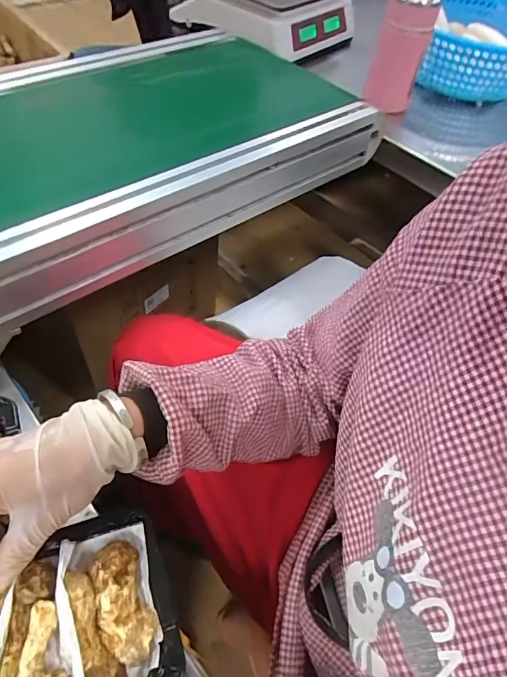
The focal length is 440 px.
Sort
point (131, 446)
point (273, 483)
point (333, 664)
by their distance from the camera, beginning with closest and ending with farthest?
point (131, 446)
point (333, 664)
point (273, 483)

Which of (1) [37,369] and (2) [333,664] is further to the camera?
(1) [37,369]

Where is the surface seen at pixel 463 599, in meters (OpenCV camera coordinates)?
(0.106, 0.132, 0.216)

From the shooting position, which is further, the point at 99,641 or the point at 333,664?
the point at 333,664

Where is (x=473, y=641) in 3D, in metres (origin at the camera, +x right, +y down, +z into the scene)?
(0.106, 0.147, 0.206)

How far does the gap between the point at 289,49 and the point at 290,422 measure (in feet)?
2.271

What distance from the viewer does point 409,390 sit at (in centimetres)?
26.9

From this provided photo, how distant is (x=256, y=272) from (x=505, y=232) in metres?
1.077

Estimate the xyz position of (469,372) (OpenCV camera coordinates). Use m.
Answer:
(0.118, 0.019, 0.241)

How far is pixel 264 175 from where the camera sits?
53.9cm

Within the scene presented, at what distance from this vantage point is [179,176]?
0.472m

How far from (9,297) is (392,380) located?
13.66 inches

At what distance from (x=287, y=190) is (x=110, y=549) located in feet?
1.533

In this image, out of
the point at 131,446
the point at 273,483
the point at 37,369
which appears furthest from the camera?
the point at 37,369

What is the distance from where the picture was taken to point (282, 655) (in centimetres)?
34.9

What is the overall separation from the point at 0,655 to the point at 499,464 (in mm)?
311

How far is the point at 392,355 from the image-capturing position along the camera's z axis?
27.6 cm

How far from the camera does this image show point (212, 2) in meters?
0.784

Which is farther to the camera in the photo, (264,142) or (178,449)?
(264,142)

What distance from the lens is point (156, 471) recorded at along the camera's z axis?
0.312 meters

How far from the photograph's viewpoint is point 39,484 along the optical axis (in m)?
0.261

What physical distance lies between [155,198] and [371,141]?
361 millimetres

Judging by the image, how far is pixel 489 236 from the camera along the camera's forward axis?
0.775ft
